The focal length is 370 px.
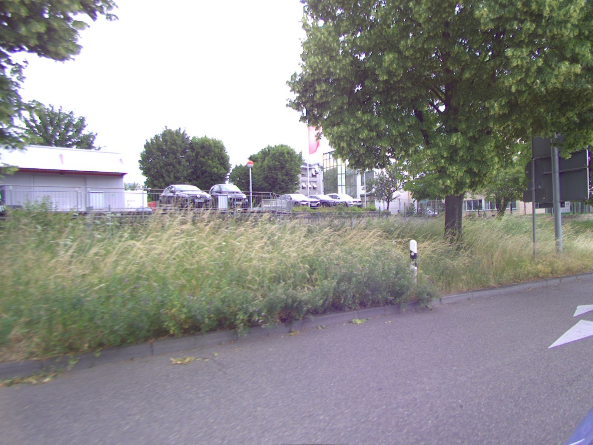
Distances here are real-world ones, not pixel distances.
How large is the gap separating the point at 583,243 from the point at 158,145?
54.1 meters

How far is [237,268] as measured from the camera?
506cm

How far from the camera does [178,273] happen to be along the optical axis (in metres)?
4.88

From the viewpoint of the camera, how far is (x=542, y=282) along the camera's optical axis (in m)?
8.67

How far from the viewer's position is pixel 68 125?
161 ft

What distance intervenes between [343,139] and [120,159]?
34131mm

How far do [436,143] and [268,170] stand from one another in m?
45.4

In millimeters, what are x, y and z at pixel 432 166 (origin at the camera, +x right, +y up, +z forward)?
(3160, 1245, 8368)

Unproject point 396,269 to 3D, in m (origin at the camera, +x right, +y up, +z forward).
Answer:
(1.78, -0.81, 6.46)

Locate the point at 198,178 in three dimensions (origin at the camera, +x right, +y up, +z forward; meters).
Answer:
(-15.62, 6.87, 59.80)

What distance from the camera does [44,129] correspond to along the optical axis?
158 ft

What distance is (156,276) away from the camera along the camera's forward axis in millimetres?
5158

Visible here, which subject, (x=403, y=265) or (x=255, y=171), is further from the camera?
(x=255, y=171)

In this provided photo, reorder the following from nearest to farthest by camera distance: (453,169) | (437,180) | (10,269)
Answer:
(10,269) < (453,169) < (437,180)

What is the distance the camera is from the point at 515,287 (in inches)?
319

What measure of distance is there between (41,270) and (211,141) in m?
55.9

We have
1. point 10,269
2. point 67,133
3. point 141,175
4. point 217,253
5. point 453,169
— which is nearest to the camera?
point 10,269

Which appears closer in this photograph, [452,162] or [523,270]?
[452,162]

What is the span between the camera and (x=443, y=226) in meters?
11.8

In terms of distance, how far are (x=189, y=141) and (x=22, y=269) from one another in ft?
188

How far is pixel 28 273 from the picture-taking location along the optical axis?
17.0ft

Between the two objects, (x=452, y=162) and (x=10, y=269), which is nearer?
(x=10, y=269)

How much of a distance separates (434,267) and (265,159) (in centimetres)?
4716
